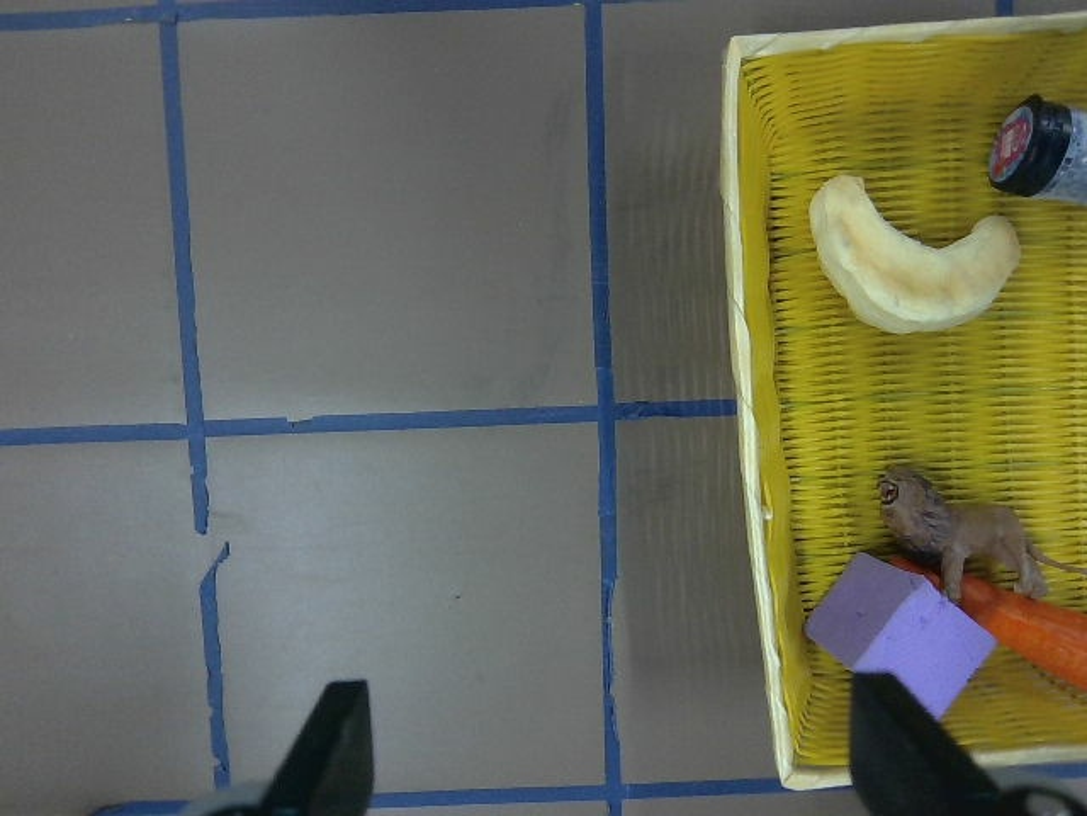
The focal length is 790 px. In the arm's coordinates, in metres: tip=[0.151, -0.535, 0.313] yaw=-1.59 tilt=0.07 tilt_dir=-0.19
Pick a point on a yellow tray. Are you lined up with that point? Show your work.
Yellow tray: pixel (901, 106)
Going straight down, the gripper lands at: (566, 491)
Gap right in the picture ≈ 0.190 m
Gap up in the picture ≈ 0.212 m
Picture right, in the arm's axes = (cos(yaw), sin(yaw)) = (cos(-1.59), sin(-1.59)) = (-0.019, -1.000)
Picture up, in the arm's axes = (-sin(yaw), cos(yaw)) = (1.000, -0.019)
Move = gap right × picture right + gap up × picture up = 0.190 × (-0.019, -1.000) + 0.212 × (1.000, -0.019) = (0.208, -0.194) m
New position = tip + move = (0.151, -0.535) + (0.208, -0.194) = (0.359, -0.729) m
Distance to move = √(0.208² + (-0.194)²) = 0.284 m
Lined up (within 0.02 m)? 0.284 ≥ 0.02, so no
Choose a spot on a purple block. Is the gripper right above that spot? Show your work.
Purple block: pixel (880, 619)
Going straight down, the gripper lands at: (566, 491)
Gap right in the picture ≈ 0.159 m
Gap up in the picture ≈ -0.062 m
Picture right, in the arm's axes = (cos(yaw), sin(yaw)) = (cos(-1.59), sin(-1.59)) = (-0.019, -1.000)
Picture up, in the arm's axes = (-sin(yaw), cos(yaw)) = (1.000, -0.019)
Move = gap right × picture right + gap up × picture up = 0.159 × (-0.019, -1.000) + (-0.062) × (1.000, -0.019) = (-0.065, -0.158) m
New position = tip + move = (0.151, -0.535) + (-0.065, -0.158) = (0.086, -0.693) m
Distance to move = √((-0.065)² + (-0.158)²) = 0.171 m
Lined up (within 0.02 m)? 0.171 ≥ 0.02, so no
